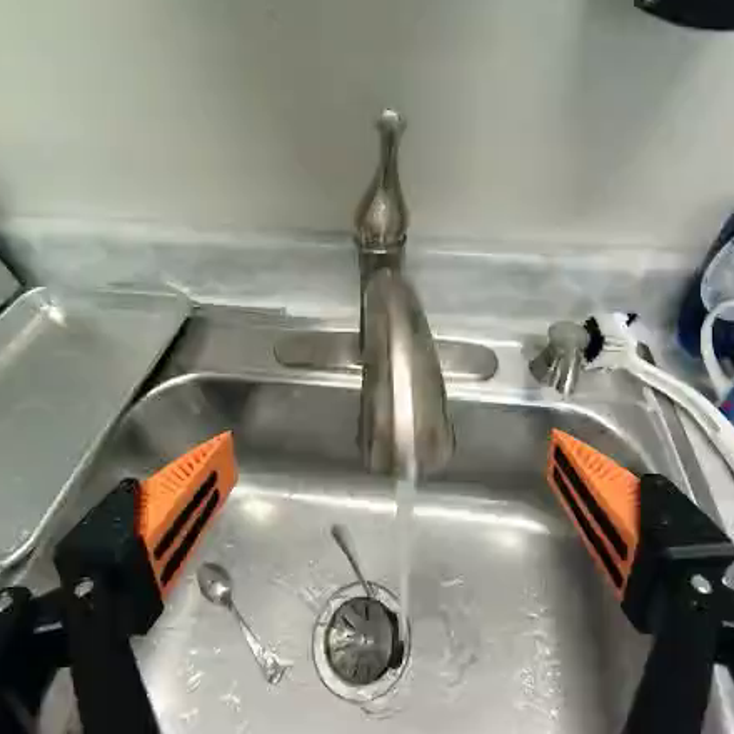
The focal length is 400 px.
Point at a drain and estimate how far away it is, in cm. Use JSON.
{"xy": [361, 646], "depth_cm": 46.3}
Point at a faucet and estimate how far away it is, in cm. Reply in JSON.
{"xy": [404, 426], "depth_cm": 19.8}
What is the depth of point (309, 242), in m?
0.466
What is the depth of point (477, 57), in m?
0.332
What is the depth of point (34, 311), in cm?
51.1
